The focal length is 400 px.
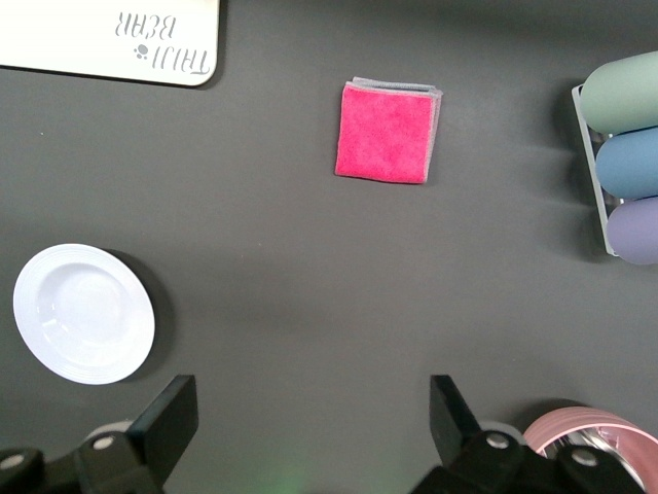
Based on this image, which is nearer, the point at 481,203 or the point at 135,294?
the point at 481,203

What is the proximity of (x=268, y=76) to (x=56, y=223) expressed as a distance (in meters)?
0.393

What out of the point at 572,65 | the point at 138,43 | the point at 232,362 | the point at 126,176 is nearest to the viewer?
the point at 572,65

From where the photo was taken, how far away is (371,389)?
59.8 centimetres

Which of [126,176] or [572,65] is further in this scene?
[126,176]

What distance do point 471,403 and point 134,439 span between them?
56.6cm

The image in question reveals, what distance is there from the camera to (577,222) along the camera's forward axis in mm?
521

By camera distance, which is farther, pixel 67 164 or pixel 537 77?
pixel 67 164

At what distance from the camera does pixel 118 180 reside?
1.881 feet

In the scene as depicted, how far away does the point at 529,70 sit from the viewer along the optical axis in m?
0.490

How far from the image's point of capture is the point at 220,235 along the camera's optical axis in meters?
0.574

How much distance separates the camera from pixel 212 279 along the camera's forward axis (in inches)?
23.19

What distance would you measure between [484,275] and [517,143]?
0.178 metres

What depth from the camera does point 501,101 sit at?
500 mm

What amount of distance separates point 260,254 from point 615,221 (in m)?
0.452

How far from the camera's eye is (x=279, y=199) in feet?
1.817

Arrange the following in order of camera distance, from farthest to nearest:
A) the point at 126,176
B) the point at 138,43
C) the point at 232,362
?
the point at 232,362 → the point at 126,176 → the point at 138,43

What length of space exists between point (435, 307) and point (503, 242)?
12.8 centimetres

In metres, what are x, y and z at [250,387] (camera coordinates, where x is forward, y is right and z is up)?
(0.618, -0.128, -0.217)

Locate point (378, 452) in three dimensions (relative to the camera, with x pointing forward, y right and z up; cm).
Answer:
(61.7, 7.2, -31.8)

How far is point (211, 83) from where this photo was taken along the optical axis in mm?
532

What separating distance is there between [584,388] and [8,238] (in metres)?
0.891

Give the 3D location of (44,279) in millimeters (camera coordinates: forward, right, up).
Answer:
(588, -429, -46)
